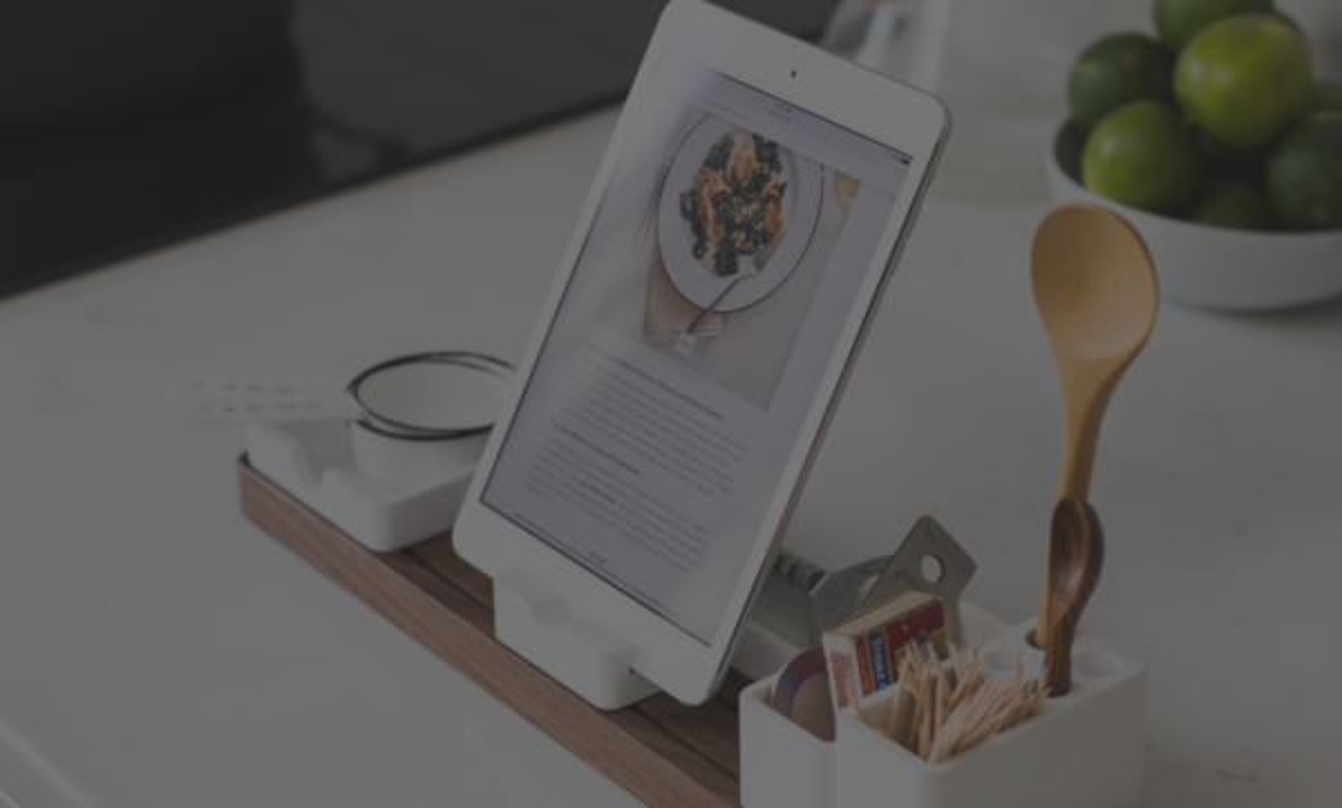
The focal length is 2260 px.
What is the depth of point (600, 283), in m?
0.83
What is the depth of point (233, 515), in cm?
95.0
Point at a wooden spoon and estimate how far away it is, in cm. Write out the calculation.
Location: (1088, 327)
Edges: (1047, 645), (1097, 207)
Apparent span = √((1097 − 1047)² + (645 − 207)²) = 441 px
Actual span ≈ 14.0 cm
Depth = focal length × actual span / apparent span = 2260 × 14.0 / 441 = 71.7 cm
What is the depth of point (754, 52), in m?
0.79
